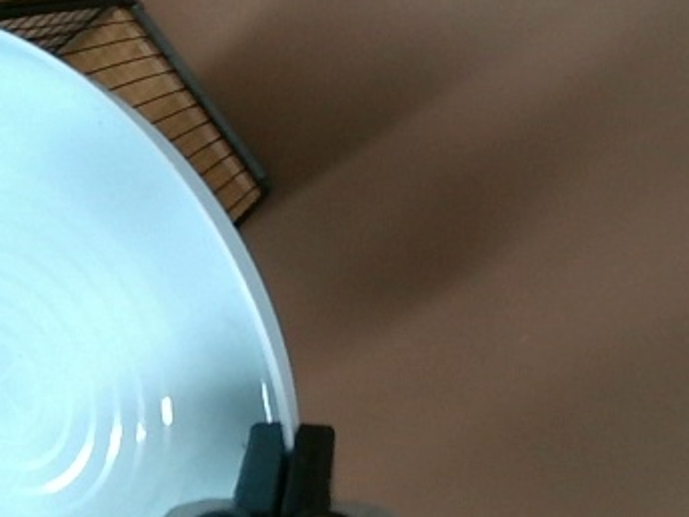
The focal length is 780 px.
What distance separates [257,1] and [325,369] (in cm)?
25.5

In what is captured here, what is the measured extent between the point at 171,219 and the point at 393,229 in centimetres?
34.2

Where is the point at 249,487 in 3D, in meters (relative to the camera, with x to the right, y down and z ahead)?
(-0.016, 0.039, 0.136)

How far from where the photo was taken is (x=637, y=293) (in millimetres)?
489

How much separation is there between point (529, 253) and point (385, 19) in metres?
0.17

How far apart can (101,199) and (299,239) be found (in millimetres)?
345

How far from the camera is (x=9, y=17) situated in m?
0.36

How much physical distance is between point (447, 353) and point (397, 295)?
0.174ft

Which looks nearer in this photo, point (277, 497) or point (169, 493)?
point (277, 497)

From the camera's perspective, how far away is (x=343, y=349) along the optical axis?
54.5cm

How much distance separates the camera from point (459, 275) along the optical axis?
0.51 metres

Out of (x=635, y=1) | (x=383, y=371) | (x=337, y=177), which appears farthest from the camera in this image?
(x=383, y=371)

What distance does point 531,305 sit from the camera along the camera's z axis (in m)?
0.51

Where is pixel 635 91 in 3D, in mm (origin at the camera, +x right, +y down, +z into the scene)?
(170, -98, 443)

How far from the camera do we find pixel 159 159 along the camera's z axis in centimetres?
16.2

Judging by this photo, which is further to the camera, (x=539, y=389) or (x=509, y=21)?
(x=539, y=389)

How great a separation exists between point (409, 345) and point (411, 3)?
22.7cm

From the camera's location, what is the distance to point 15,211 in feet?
0.61

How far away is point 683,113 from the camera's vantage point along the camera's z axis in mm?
443

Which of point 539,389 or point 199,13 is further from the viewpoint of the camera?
point 539,389

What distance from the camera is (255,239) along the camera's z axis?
52.7 cm

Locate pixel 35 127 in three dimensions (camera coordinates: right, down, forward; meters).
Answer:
(-0.070, -0.030, 0.174)

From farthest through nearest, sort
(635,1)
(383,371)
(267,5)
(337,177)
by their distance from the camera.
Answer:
(383,371)
(337,177)
(267,5)
(635,1)
